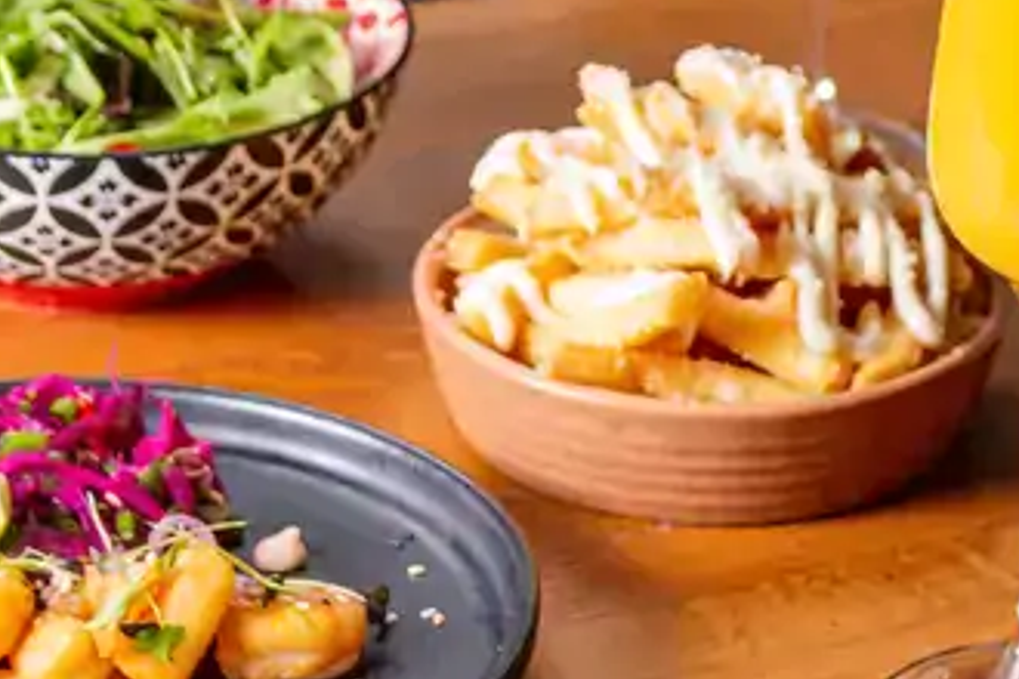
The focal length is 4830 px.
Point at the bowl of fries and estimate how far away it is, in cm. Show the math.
Position in the image: (705, 300)
Opposite edges: (415, 276), (1002, 331)
Size in pixels = √((1002 - 415)² + (331 - 276)²) = 590 px
True size ≈ 13.6 cm
Depth = focal length × true size / size in pixels = 4830 × 13.6 / 590 = 111.3 cm
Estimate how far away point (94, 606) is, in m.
1.008
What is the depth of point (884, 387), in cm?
110.3
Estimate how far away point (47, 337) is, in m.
1.191
